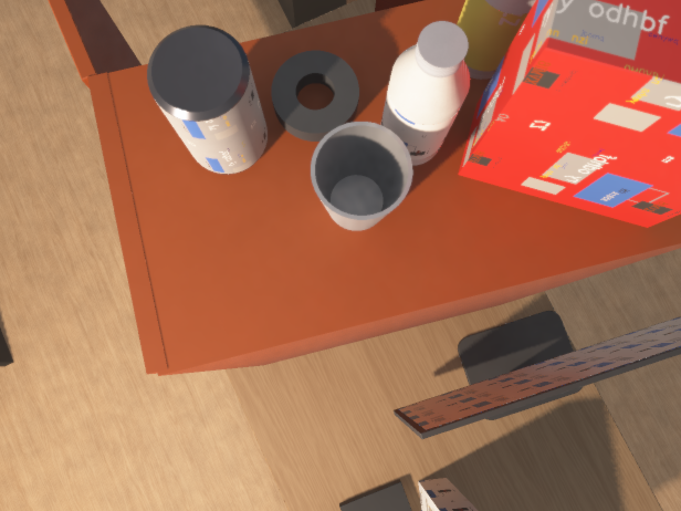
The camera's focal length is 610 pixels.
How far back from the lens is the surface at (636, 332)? 110.0 cm
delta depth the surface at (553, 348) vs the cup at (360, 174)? 72.3 cm
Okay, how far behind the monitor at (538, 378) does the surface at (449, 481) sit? 24.7 cm
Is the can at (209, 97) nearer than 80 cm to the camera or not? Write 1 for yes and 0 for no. 1
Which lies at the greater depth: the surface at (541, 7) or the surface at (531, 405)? the surface at (531, 405)
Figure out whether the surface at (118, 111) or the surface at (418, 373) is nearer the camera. the surface at (118, 111)
